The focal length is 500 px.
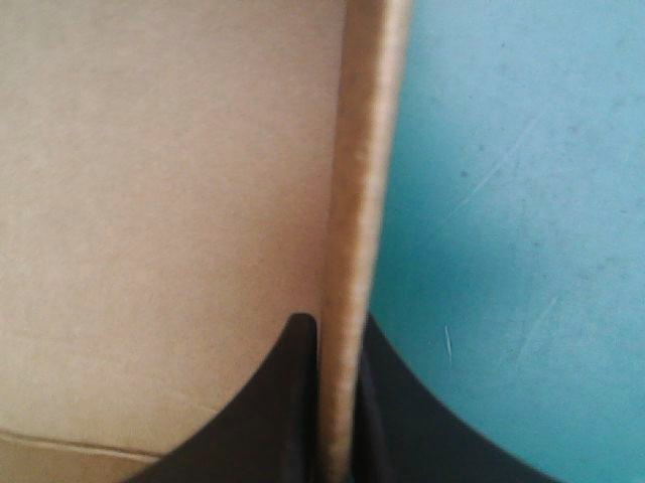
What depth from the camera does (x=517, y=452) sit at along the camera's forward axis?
0.544 ft

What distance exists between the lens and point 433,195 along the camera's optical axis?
15.8 cm

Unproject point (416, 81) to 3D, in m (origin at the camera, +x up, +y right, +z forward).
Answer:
(0.042, 0.029, 0.153)

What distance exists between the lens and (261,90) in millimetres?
156

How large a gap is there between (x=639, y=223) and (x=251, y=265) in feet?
0.393

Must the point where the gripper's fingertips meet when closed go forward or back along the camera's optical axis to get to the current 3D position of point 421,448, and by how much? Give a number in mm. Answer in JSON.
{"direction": "back", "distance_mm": 56}

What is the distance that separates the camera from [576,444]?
162mm

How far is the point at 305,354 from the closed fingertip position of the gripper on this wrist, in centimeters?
2.7

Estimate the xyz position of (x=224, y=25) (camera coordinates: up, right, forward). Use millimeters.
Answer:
(59, -30, 153)

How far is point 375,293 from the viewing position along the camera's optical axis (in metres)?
0.166

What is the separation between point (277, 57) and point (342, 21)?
0.073 feet

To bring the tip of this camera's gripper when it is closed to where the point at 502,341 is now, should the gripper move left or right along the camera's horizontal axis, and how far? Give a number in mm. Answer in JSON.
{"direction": "right", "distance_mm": 57}

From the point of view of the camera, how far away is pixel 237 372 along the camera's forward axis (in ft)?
0.570

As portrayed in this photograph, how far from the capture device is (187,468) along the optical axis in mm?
62

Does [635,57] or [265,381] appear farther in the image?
[635,57]

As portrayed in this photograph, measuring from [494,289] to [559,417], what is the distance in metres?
0.047

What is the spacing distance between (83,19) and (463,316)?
154mm

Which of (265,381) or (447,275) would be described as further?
(447,275)

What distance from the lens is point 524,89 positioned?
14.9 cm

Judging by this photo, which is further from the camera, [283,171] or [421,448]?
[283,171]

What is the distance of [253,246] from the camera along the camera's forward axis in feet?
0.542

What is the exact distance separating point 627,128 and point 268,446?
13.6 cm

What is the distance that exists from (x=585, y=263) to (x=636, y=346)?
1.20 inches

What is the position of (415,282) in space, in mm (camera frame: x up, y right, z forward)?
(-21, 31, 163)

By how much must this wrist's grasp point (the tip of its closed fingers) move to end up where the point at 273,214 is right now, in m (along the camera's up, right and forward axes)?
(0.033, -0.017, 0.040)
